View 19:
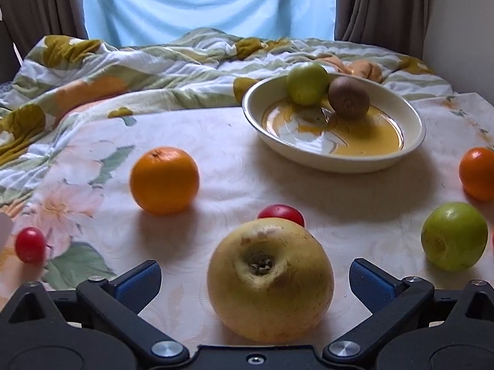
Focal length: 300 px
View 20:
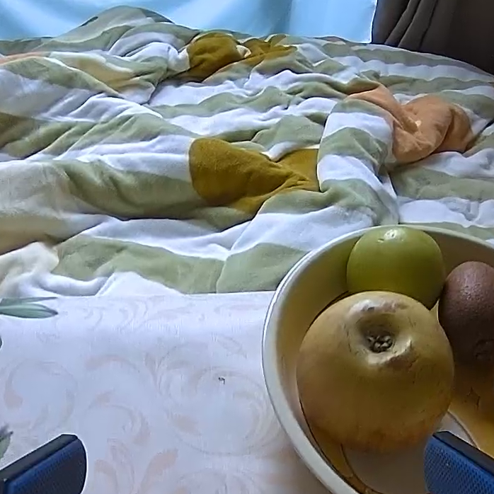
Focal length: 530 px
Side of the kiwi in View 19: right.
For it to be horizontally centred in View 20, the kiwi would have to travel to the left.
